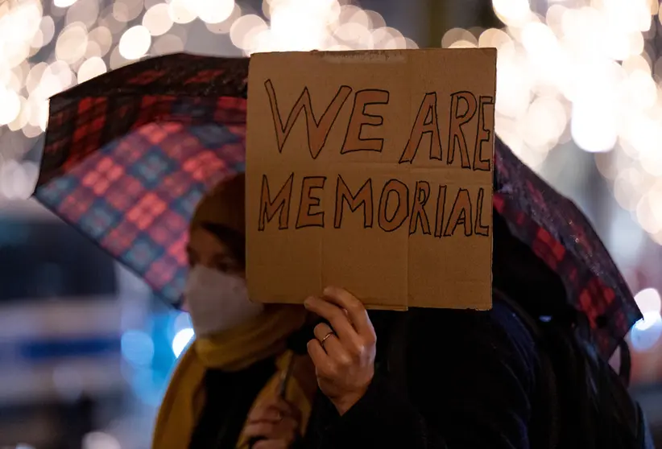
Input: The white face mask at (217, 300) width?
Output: 11 centimeters
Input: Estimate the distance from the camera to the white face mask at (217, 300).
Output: 141 centimeters
